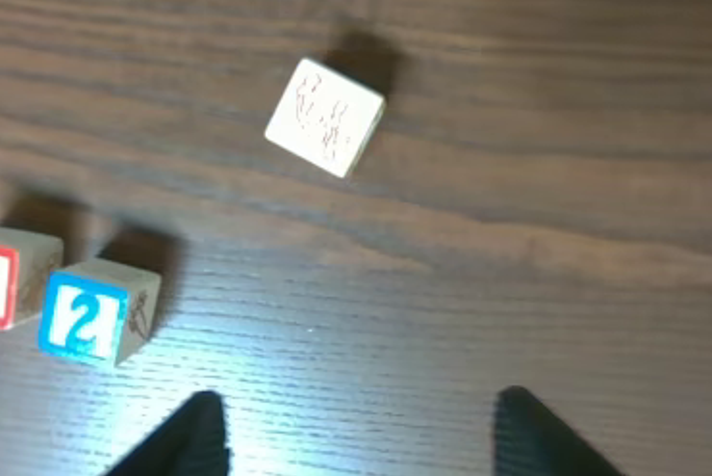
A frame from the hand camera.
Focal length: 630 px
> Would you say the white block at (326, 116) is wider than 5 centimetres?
nope
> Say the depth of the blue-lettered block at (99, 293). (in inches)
roughly 8.5 inches
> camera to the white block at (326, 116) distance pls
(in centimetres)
roughly 20.5 centimetres
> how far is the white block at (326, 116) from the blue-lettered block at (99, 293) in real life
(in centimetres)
roughly 10.0 centimetres
